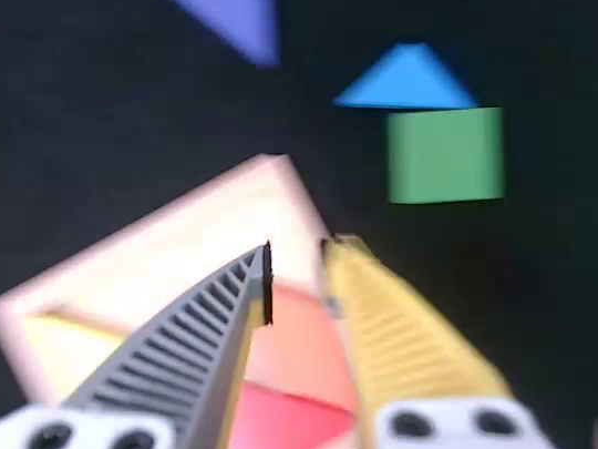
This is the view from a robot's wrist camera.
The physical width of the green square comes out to four centimetres.
